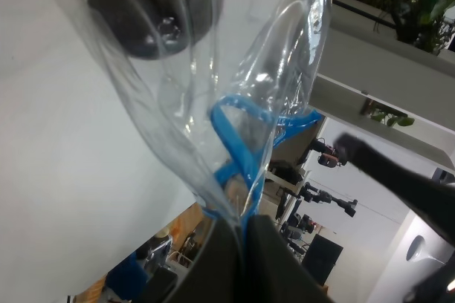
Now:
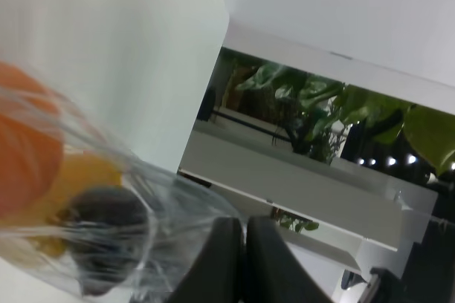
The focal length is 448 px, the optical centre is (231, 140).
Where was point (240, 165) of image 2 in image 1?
[335, 52]
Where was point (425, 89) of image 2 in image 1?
out of view
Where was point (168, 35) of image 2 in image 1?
out of view
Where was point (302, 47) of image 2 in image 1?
out of view
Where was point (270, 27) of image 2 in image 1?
out of view
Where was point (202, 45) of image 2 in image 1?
out of view
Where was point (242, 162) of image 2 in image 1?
[338, 49]
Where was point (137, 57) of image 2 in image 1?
out of view
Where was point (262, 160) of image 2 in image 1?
[360, 47]
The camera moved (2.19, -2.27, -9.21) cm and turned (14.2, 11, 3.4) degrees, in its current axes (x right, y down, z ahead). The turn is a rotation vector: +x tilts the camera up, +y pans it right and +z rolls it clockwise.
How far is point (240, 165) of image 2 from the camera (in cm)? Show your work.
Match in image 1: (335, 52)
Lens distortion: small
With the camera's turn undone = (335, 52) rotated by (-14.2, -11, -3.4) degrees = (244, 162)
Parallax in x = 244 - 240 = 4 px, too small to triangulate
Estimated depth ≈ 373.5 cm
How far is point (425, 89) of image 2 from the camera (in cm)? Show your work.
Match in image 1: out of view, so can't triangulate
Estimated depth ≈ 101.1 cm
